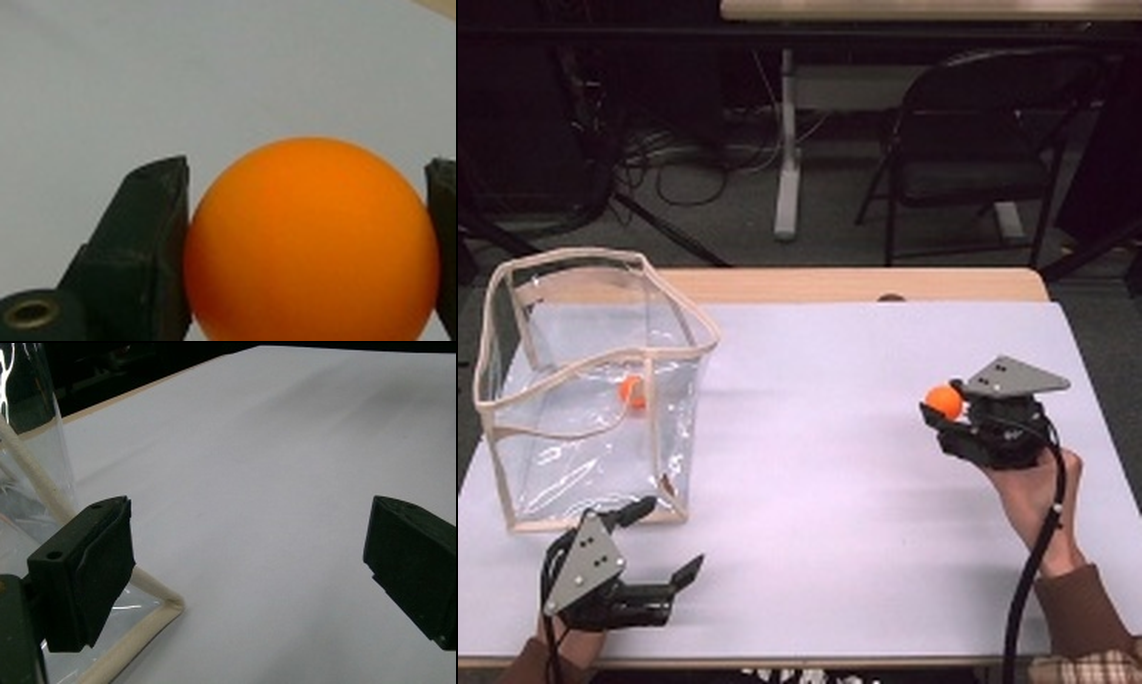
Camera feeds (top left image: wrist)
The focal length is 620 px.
Input: Say the depth of the orange ball located at <311, 264>. Report lengths in millimetres.
Output: 79 mm
Input: Let me check the distance from the spot at pixel <138, 144> to the spot at pixel <58, 95>. Report lengths in millimetres.
Output: 48 mm
Input: The spot at pixel <311, 98> closer than 500 mm to the lens?
Output: yes
Input: What's the as-the-crow-flies distance from the orange ball located at <311, 264> to the spot at pixel <27, 264> in millimetres?
Output: 176 mm
Input: Please report the distance between the lens and the spot at pixel <138, 144>. Report lengths in millimetres.
Output: 274 mm
Input: what is the distance from camera to the spot at pixel <282, 127> minus the distance to the spot at pixel <210, 248>
Report lengths in millimetres.
Output: 203 mm
Input: If you measured from the camera, would the spot at pixel <276, 322> or the spot at pixel <27, 264> be closer?
Output: the spot at pixel <276, 322>
Input: the depth at the spot at pixel <58, 95> in millimetres?
Output: 289 mm
